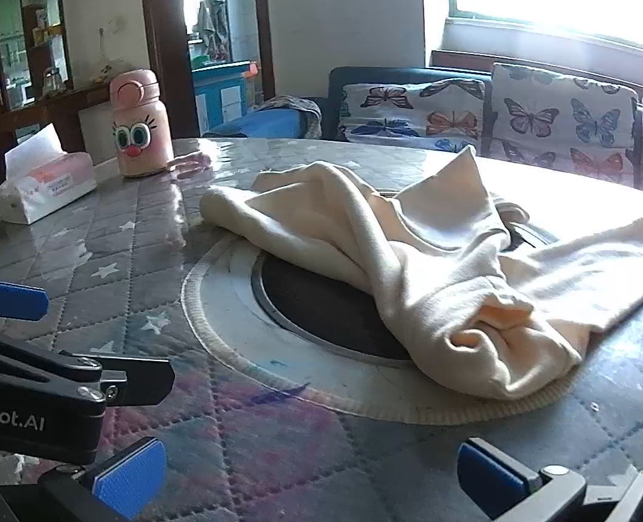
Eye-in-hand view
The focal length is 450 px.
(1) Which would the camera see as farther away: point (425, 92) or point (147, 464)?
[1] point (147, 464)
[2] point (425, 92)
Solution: [2]
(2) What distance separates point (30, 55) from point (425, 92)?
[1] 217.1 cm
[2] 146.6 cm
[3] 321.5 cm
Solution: [3]
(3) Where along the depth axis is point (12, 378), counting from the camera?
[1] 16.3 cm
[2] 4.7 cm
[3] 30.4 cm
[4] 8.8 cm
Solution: [4]
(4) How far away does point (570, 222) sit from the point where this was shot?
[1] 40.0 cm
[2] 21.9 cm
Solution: [1]
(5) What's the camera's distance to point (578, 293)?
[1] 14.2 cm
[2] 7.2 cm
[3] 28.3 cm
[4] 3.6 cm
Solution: [3]
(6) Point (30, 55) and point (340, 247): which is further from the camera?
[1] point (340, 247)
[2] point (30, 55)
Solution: [2]
